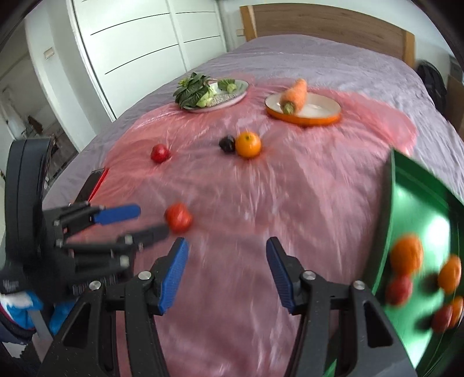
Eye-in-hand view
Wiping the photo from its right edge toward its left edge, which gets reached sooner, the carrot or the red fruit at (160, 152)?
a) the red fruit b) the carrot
b
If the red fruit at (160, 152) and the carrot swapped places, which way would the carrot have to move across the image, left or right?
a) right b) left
b
